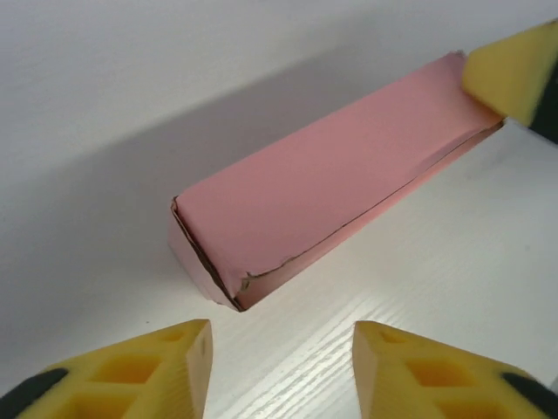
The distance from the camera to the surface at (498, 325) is 0.251 m.
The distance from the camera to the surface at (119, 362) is 0.072 m.
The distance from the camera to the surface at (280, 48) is 0.247 m.
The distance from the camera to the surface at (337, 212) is 0.116 m.
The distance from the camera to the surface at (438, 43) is 0.292 m.
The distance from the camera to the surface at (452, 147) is 0.133 m.
